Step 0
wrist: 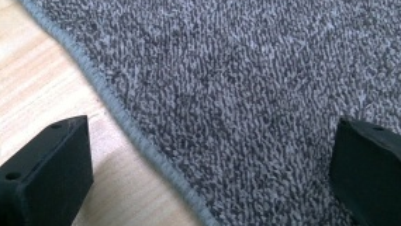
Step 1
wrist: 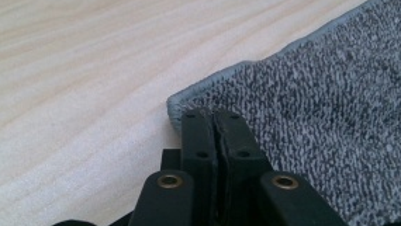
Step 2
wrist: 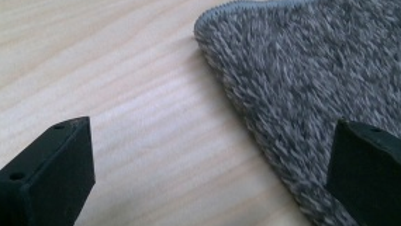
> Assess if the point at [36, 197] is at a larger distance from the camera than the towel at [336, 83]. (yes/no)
No
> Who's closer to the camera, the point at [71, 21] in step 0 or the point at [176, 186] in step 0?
The point at [176, 186] in step 0
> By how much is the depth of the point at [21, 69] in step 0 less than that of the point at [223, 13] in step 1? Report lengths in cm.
4.1 centimeters
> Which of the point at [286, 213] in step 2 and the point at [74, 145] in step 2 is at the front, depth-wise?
The point at [74, 145] in step 2
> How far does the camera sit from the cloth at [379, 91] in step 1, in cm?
12.4 centimeters
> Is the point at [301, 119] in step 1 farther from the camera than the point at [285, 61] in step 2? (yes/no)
No
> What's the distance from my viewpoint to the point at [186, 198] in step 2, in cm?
12.0 centimeters
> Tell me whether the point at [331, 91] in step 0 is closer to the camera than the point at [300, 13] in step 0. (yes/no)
Yes
